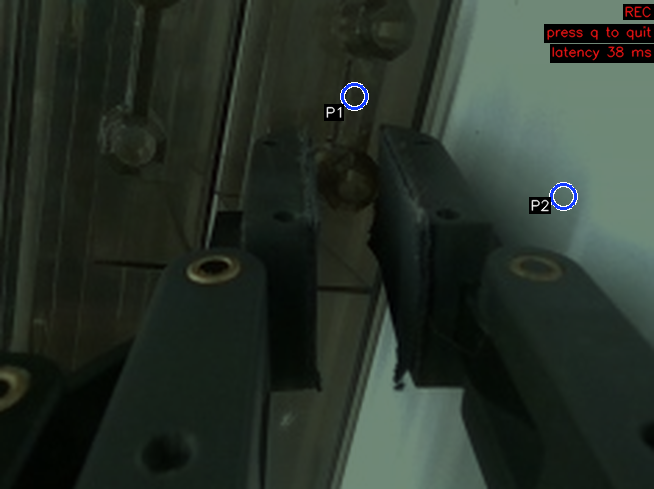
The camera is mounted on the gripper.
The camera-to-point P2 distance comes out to 8.4 centimeters.
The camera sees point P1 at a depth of 10.7 centimeters.
